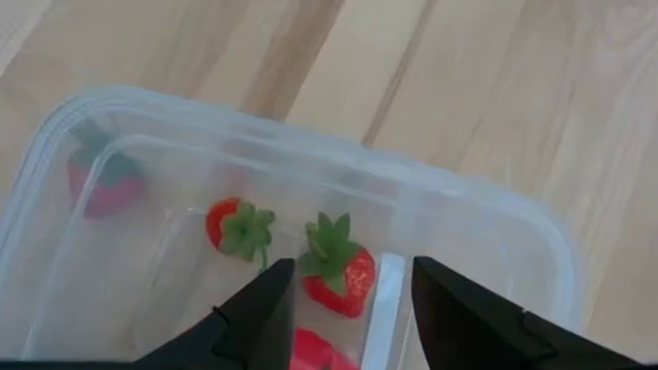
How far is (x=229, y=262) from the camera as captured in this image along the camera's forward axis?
201mm

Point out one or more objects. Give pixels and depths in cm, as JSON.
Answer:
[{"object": "container", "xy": [53, 137], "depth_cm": 12.1}]

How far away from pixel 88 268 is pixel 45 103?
8.7 centimetres

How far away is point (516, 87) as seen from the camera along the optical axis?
23.8cm

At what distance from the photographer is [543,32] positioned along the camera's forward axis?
9.73 inches

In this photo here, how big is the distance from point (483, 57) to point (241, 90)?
0.442 feet

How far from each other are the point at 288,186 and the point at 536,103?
145 millimetres

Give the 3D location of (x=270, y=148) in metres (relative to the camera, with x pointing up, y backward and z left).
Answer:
(0.011, -0.130, 0.018)

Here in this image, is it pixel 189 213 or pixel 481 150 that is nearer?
pixel 189 213

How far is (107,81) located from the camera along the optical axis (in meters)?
0.213

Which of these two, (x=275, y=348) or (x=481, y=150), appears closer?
(x=275, y=348)

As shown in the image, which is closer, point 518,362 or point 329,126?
point 518,362

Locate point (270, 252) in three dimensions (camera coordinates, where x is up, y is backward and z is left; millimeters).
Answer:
(-33, -205, 29)

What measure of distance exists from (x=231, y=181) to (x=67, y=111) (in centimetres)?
9.4

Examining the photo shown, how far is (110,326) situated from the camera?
0.618ft

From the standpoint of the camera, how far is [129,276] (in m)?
0.194

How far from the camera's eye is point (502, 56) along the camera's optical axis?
241 millimetres

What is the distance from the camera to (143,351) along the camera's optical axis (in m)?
0.188
